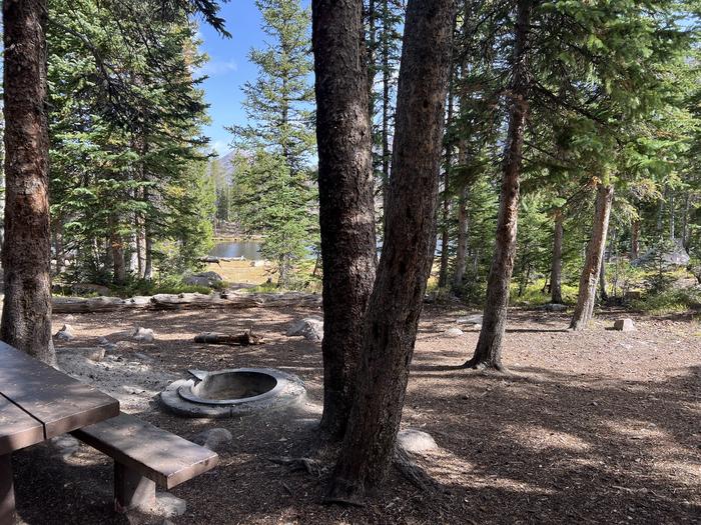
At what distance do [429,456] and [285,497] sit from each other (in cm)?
136

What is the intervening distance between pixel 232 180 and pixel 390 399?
16.3 meters

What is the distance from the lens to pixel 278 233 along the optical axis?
1518 cm

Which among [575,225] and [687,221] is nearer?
[575,225]

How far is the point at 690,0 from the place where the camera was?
7457 mm

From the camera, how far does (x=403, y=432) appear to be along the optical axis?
3840mm

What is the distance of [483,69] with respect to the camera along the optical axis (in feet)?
24.9

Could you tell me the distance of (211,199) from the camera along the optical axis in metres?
27.6

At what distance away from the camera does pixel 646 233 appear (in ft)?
82.7

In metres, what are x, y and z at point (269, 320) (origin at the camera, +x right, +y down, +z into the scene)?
(-2.05, 1.48, 10.69)

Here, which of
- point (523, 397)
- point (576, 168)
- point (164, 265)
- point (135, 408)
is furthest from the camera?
point (164, 265)

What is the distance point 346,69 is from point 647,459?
4.27 metres

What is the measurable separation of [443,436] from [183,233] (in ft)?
39.0

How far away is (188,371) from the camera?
5.54 m

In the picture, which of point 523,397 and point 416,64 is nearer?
point 416,64

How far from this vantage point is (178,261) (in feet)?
56.5

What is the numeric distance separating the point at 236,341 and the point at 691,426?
272 inches

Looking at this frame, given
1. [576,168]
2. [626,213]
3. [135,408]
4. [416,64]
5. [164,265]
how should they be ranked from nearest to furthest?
[416,64] < [135,408] < [576,168] < [626,213] < [164,265]

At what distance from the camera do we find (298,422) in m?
4.10

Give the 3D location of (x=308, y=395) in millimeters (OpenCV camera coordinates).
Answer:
(-520, 1665, 5246)

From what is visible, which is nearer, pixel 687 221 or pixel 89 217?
pixel 89 217

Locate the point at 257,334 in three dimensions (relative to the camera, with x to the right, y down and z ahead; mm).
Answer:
(-1989, 1548, 9008)

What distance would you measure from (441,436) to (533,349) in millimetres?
5079
